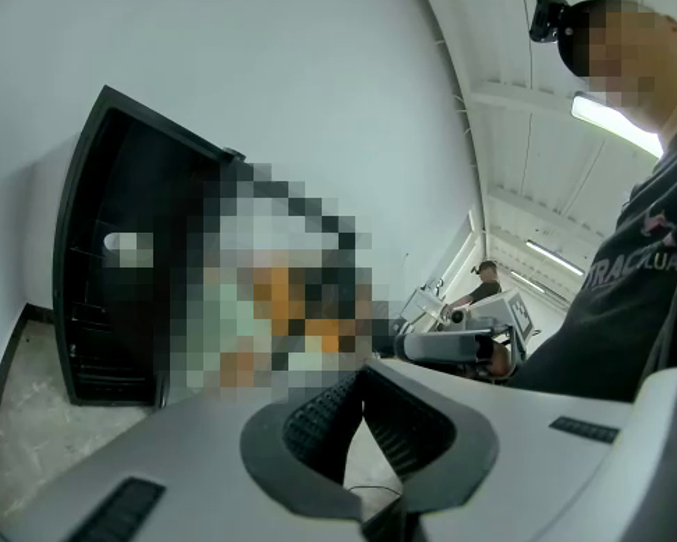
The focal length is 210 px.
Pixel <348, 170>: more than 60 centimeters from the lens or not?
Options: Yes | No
Yes
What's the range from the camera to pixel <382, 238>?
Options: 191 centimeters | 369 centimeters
191 centimeters
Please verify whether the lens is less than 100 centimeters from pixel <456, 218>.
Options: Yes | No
No
